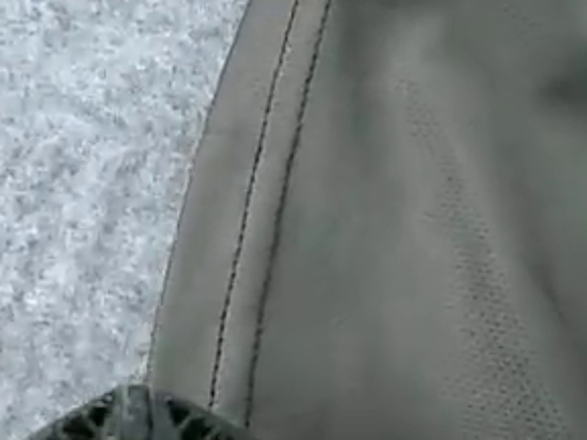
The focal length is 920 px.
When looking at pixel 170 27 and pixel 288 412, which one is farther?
pixel 170 27

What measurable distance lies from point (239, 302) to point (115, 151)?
4.5 cm

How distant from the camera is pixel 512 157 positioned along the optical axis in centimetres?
17.6

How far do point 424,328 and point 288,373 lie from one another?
0.082 ft

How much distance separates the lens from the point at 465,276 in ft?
0.543

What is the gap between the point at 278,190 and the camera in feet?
0.532

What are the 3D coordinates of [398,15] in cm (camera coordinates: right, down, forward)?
(1.9, -3.8, 17.8)

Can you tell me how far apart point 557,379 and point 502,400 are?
0.034ft

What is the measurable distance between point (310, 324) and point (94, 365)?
40mm

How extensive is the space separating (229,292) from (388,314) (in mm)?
28

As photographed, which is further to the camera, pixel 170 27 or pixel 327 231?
pixel 170 27

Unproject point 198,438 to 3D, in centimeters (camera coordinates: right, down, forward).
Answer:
(-1.2, 2.8, 11.6)

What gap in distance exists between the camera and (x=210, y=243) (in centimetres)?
15.8

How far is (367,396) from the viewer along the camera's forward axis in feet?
0.520

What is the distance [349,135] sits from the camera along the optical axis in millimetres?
171

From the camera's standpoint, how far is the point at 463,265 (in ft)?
0.545

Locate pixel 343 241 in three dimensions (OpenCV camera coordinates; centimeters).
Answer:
(0.9, 0.4, 16.6)

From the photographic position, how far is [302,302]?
160 mm

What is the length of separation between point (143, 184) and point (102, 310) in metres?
0.026

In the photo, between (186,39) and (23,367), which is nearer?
(23,367)

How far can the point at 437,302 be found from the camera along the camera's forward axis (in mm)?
164
